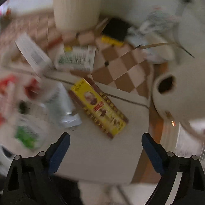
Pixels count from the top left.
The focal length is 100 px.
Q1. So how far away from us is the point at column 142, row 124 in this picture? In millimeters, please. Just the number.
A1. 228

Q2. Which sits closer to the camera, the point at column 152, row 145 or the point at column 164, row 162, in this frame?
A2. point at column 164, row 162

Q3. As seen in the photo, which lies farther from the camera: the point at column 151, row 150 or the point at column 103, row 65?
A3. point at column 103, row 65

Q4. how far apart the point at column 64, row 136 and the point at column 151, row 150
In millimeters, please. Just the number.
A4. 93

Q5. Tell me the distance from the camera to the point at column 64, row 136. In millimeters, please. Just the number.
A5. 99

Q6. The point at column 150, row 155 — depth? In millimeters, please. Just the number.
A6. 81

